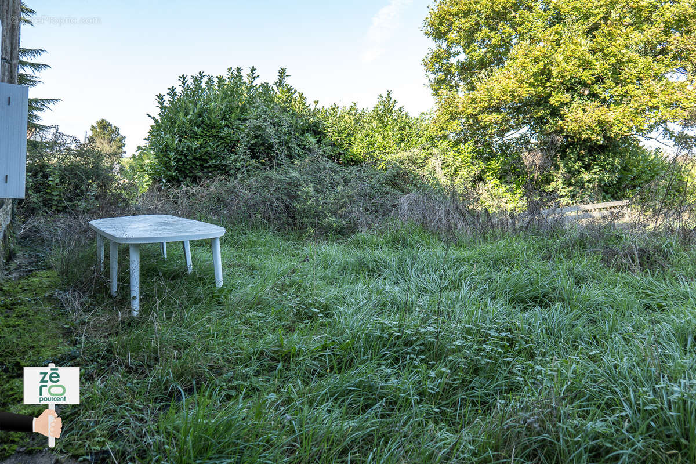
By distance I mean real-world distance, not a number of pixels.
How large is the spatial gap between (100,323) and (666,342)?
3.31 m

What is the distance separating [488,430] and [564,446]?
0.26 m

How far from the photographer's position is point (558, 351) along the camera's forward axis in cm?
206

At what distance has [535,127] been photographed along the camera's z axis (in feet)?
39.2

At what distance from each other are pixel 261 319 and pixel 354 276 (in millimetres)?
1218

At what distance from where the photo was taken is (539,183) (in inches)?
455

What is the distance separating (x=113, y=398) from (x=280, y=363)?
2.45 feet

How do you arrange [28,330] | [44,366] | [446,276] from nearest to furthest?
[44,366] < [28,330] < [446,276]

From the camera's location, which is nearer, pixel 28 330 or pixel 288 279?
pixel 28 330

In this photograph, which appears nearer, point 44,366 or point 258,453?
point 258,453

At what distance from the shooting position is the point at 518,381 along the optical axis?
1.84 m

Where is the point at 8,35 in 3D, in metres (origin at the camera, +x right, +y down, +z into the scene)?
(-3.61, -2.10, 3.89)

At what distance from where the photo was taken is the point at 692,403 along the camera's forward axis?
1.41 m

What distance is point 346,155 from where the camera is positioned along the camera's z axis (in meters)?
8.76

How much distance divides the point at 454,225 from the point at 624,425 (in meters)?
3.64

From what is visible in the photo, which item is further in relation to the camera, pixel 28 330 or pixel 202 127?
pixel 202 127

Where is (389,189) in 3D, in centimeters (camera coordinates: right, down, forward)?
(81, -83, 716)

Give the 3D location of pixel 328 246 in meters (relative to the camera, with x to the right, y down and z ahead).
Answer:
(-0.25, 0.19, 4.65)

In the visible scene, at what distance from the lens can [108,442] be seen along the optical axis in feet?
4.55

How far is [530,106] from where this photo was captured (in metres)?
11.6

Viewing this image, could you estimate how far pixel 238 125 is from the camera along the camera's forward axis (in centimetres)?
749

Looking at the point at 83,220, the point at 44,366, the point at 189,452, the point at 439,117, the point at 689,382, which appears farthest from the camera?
the point at 439,117

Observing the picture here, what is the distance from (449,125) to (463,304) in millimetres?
11369
